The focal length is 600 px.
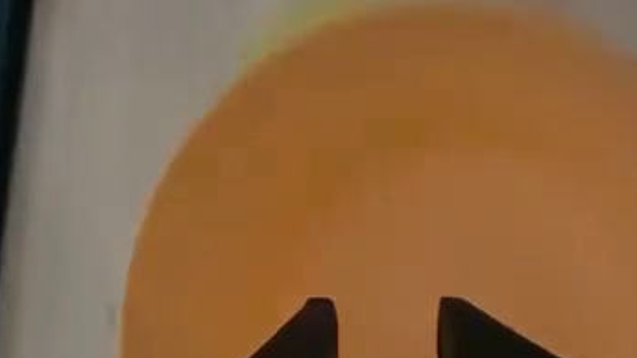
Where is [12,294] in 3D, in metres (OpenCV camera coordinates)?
(-0.186, 0.070, 0.365)

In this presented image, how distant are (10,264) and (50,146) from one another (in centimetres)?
7.7

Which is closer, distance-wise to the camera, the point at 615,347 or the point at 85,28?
the point at 615,347

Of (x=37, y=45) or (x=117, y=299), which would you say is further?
(x=37, y=45)

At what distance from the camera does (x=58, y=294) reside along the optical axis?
1.151 feet

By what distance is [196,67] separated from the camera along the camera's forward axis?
35.2 cm

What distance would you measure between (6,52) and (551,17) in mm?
335

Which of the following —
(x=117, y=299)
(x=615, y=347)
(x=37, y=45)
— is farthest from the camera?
(x=37, y=45)

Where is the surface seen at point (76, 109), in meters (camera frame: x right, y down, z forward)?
(-0.151, -0.043, 0.381)

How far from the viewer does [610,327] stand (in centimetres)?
21.4

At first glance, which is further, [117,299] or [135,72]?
[135,72]

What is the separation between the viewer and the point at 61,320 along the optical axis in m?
0.346

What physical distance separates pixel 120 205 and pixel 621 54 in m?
0.272

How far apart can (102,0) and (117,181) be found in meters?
0.124

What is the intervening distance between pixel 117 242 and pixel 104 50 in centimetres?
12.5

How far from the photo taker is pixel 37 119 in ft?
1.287

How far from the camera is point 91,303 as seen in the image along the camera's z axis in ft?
1.117

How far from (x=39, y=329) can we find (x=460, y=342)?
0.328 meters

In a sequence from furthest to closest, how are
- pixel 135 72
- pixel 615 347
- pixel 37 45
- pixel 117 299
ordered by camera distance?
pixel 37 45, pixel 135 72, pixel 117 299, pixel 615 347

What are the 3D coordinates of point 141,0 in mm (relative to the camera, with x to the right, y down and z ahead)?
(-110, -110, 382)

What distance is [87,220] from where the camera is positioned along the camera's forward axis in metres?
0.356

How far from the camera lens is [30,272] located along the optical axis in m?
0.364

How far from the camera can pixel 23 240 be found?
0.372 metres
